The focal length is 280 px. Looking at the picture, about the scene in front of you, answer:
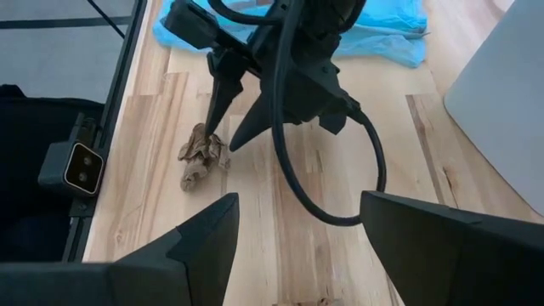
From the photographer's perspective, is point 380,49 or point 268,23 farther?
point 380,49

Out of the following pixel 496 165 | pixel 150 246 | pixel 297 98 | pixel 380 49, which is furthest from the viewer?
pixel 380 49

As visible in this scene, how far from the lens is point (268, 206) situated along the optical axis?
289mm

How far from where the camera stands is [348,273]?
258 mm

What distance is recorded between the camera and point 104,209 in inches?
11.45

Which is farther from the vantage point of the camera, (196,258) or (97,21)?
(97,21)

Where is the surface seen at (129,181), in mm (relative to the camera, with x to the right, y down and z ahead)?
(-160, 30, 304)

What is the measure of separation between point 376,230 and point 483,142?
293 millimetres

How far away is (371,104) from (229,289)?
0.265 metres

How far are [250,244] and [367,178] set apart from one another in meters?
0.144

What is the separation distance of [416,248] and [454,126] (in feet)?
1.046

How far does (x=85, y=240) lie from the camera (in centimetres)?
27.7

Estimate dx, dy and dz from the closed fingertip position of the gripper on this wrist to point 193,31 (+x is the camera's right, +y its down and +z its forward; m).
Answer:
(-0.067, -0.106, 0.085)

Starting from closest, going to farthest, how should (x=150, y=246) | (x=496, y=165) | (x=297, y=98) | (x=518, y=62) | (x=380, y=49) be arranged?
(x=150, y=246)
(x=297, y=98)
(x=518, y=62)
(x=496, y=165)
(x=380, y=49)

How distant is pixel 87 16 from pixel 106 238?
1.743 m

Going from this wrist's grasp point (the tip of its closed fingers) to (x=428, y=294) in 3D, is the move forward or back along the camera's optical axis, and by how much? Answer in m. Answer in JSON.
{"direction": "back", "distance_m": 0.045}

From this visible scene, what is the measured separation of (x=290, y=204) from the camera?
0.949 feet

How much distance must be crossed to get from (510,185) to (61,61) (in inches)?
70.27

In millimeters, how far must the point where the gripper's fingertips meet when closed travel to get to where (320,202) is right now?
187

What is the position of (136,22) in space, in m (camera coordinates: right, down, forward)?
(-0.212, -0.204, 0.420)

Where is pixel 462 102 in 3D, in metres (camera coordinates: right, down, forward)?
(0.216, -0.060, 0.310)

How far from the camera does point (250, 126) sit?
270 mm

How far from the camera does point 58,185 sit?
0.251 meters

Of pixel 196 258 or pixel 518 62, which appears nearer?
pixel 196 258

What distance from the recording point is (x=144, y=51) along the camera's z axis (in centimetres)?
39.2

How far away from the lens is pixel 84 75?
52.32 inches

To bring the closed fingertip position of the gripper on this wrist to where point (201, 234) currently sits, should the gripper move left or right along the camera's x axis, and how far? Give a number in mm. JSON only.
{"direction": "left", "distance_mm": 30}
